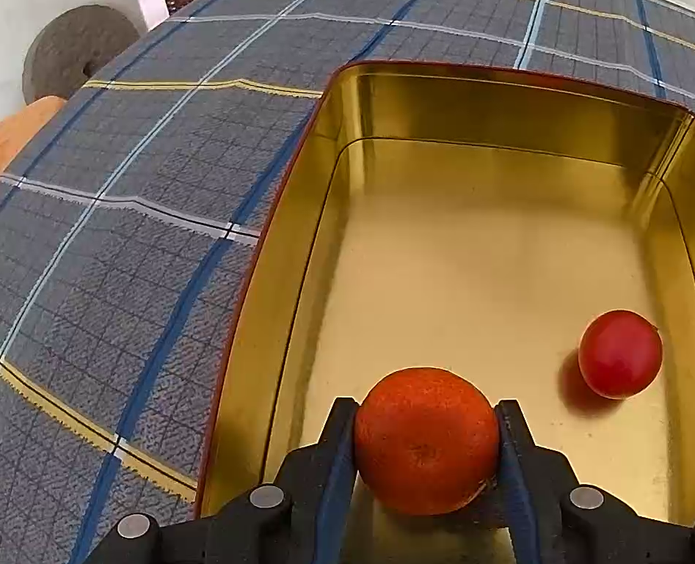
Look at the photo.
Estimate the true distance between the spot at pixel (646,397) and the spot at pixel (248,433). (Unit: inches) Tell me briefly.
About 5.7in.
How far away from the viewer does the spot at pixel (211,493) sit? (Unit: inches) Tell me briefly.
Somewhere near 4.1in.
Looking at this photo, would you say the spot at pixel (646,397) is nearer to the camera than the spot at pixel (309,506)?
no
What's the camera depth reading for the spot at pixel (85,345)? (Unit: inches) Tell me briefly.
The depth is 7.3in.
